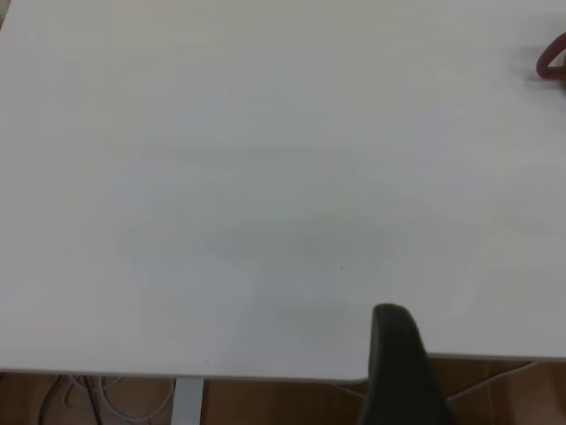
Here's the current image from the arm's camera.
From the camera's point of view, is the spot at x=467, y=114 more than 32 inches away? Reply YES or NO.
NO.

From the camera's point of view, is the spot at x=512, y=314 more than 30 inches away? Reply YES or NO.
NO.

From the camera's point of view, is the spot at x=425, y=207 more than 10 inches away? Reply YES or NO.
YES.

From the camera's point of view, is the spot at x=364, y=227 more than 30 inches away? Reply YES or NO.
NO.

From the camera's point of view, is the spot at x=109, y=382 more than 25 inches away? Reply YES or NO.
YES.

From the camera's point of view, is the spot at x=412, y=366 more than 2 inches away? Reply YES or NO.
YES.

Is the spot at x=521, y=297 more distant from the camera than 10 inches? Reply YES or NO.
YES.

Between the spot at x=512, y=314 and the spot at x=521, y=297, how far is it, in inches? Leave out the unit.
0.7

